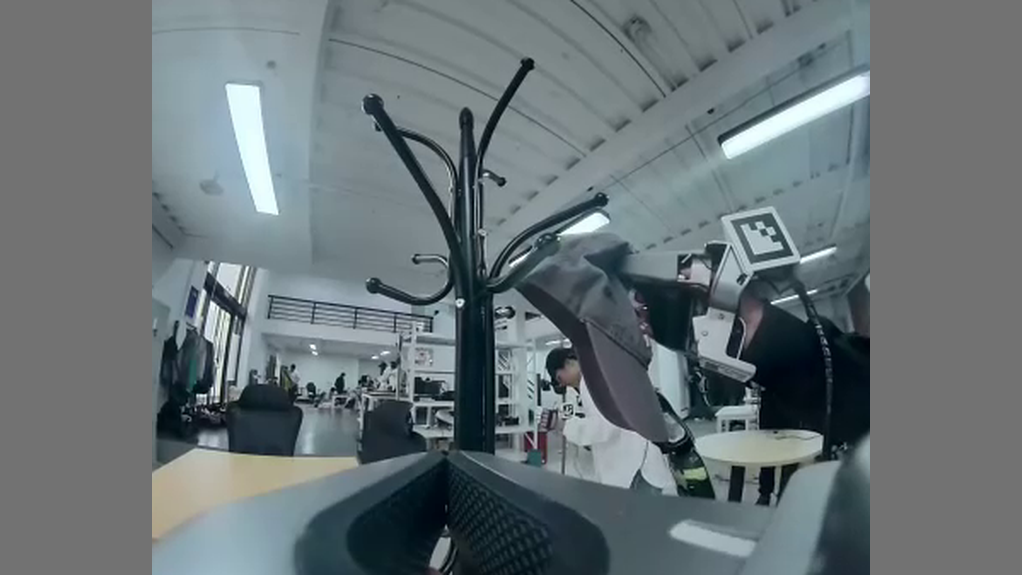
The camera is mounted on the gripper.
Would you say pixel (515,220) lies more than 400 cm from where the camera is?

No

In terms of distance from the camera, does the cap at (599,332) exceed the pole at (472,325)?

No

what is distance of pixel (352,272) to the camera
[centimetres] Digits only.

300

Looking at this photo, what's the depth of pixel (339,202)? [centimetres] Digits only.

202

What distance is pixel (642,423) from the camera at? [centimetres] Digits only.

22

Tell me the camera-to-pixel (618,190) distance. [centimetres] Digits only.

233

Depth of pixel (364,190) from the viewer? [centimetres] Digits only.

198

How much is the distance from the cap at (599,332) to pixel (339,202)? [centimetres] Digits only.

257

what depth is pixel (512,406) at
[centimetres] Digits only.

379

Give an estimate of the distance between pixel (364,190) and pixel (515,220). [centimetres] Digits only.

144

